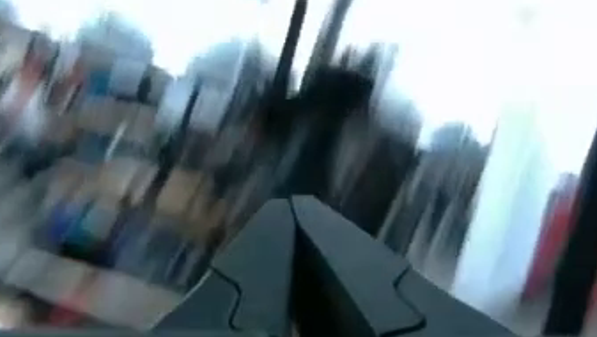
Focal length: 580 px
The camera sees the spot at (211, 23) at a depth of 3916 millimetres.
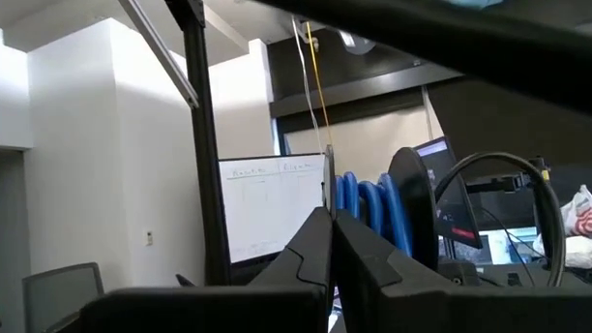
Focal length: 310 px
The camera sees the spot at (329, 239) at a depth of 79 millimetres.
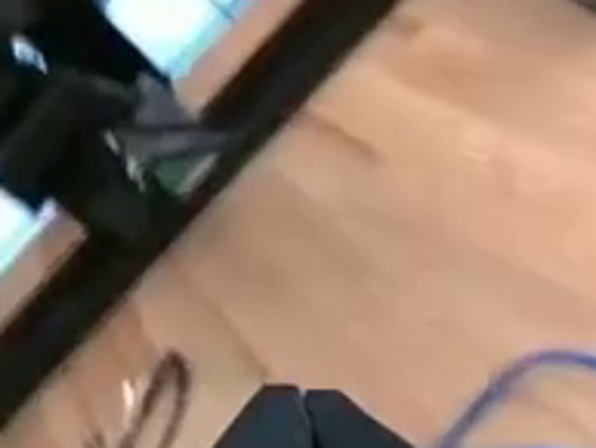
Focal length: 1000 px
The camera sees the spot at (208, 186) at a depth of 673 millimetres.
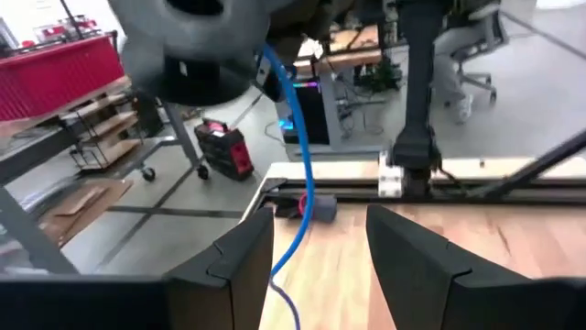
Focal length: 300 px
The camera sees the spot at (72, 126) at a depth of 2004 millimetres.
